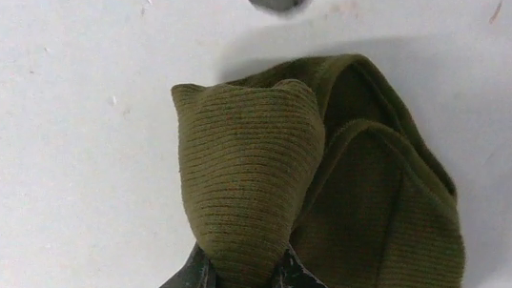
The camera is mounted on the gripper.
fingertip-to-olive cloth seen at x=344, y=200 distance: 42 millimeters
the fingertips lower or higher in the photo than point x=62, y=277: higher
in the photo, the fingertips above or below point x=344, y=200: below
